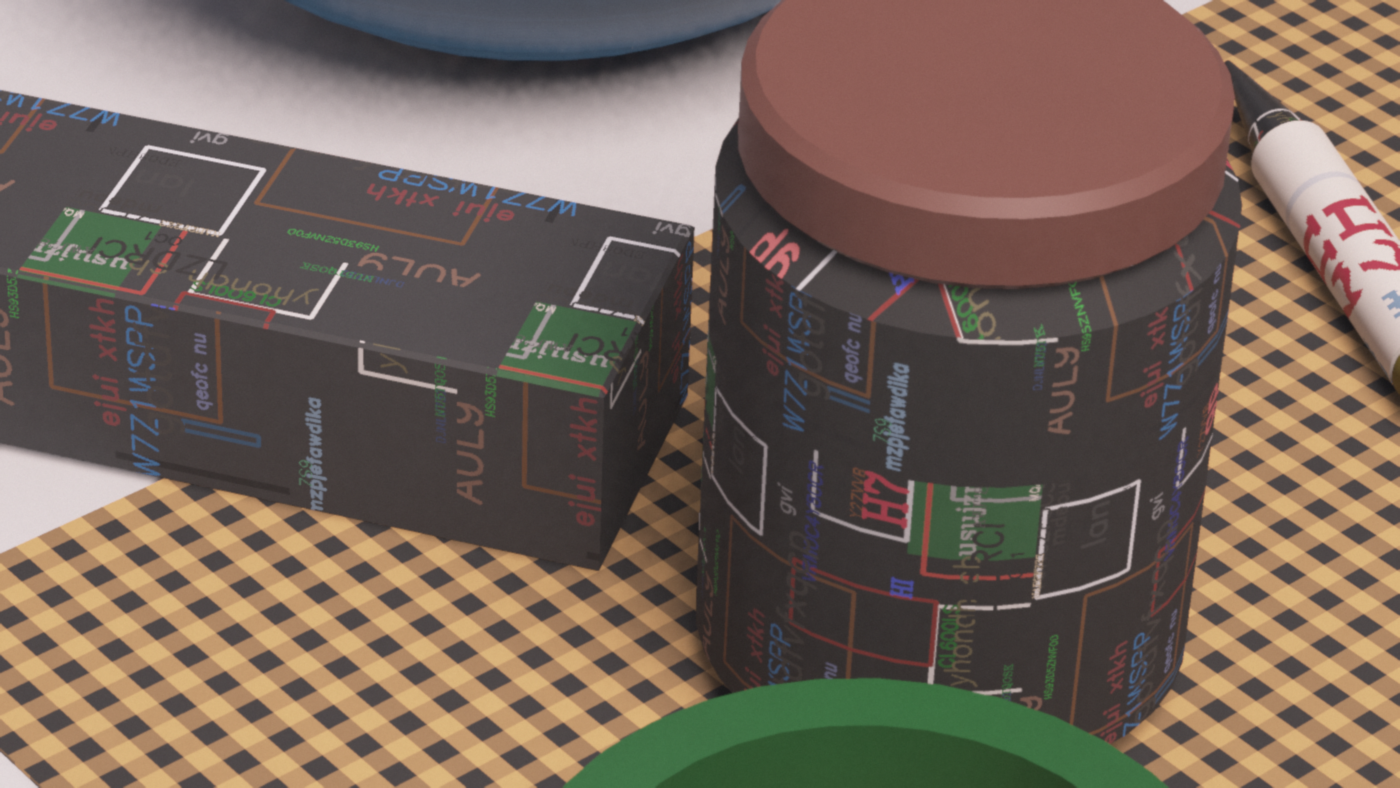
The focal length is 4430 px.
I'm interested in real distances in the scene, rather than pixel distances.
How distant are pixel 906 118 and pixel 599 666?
0.114 meters

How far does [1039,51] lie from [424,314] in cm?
11.7

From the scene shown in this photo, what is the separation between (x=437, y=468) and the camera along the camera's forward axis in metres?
0.695

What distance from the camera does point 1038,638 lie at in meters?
0.639

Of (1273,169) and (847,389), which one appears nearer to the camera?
(847,389)

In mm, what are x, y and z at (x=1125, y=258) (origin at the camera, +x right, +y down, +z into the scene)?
(58, -19, 608)

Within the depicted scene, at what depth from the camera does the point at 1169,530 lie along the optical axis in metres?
0.644

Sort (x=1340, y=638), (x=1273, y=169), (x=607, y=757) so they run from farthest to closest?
(x=1273, y=169) → (x=1340, y=638) → (x=607, y=757)

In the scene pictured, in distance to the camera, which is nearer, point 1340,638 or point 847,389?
point 847,389

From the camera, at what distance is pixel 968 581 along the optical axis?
24.85 inches

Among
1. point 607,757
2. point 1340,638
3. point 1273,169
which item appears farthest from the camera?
point 1273,169

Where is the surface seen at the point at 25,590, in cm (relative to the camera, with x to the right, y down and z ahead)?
(-10.5, 3.1, 69.0)

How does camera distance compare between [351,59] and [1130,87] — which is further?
[351,59]

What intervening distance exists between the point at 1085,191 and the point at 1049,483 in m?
0.046

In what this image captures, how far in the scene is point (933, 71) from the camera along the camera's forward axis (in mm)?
623

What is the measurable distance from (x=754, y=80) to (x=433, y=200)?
111mm

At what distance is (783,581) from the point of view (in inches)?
25.37

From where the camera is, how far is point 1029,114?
615mm

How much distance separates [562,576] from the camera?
69.8 cm

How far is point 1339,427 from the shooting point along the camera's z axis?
2.417ft

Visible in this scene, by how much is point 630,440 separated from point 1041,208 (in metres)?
0.122

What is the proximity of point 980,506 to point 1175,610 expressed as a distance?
5.1cm

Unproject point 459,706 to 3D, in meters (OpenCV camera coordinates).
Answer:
(-0.036, 0.047, 0.672)
